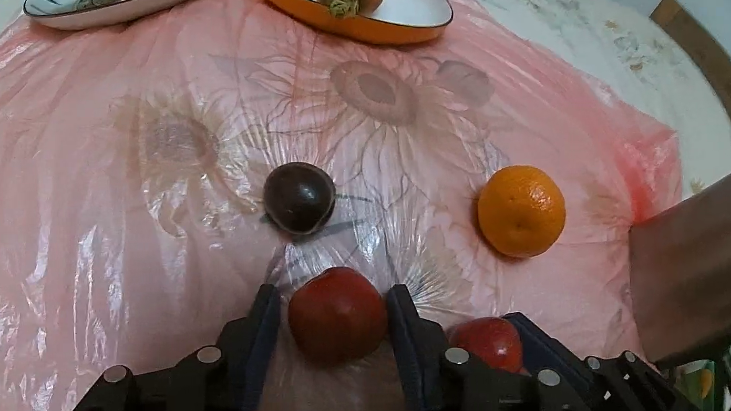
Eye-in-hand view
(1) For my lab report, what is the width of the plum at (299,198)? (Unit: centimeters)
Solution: 2.6 centimeters.
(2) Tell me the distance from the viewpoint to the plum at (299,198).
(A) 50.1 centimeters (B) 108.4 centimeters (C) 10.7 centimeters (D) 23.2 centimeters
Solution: C
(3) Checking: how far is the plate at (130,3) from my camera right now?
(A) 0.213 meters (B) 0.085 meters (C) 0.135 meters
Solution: C
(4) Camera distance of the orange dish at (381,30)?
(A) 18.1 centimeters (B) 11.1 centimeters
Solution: A
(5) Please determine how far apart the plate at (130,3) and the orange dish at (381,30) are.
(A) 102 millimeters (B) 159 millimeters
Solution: B
